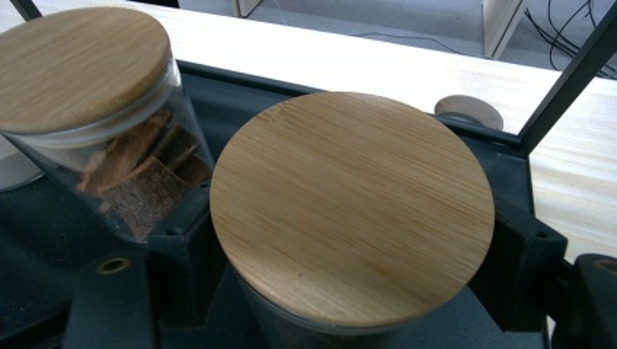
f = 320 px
In this photo, of the slanted post seen at [568, 69] and the point at [153, 181], the more distant one is the slanted post seen at [568, 69].
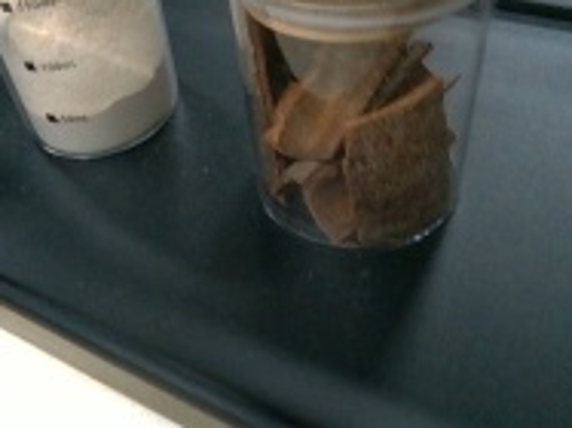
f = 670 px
In this photo, of the point at [298, 380] and the point at [561, 178], the more distant one is the point at [561, 178].
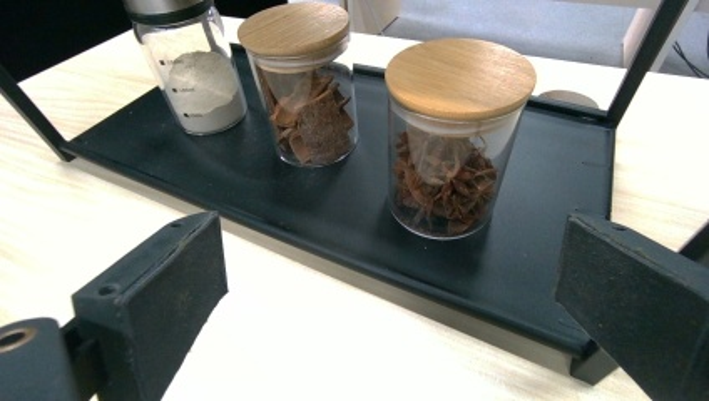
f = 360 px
In this photo, of the jar seen at [457, 132] and the shelf seen at [544, 249], the more distant one is the shelf.
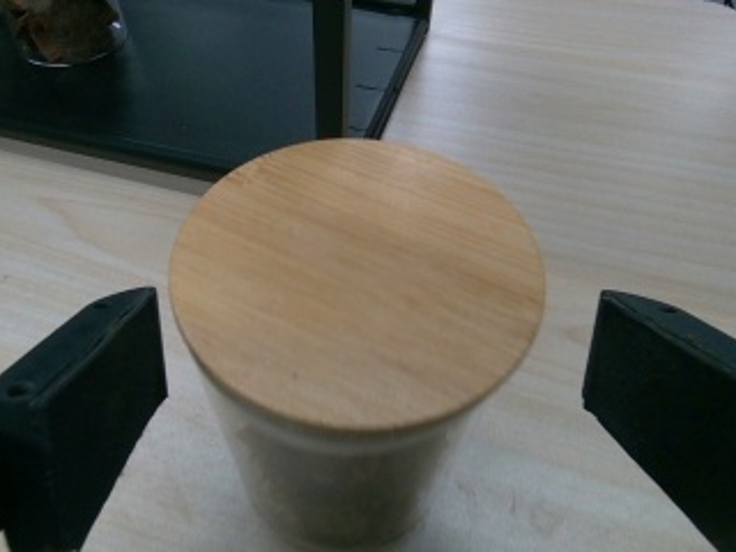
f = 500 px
In this photo, of the jar seen at [357, 286] and the point at [123, 221], the more distant one is the point at [123, 221].
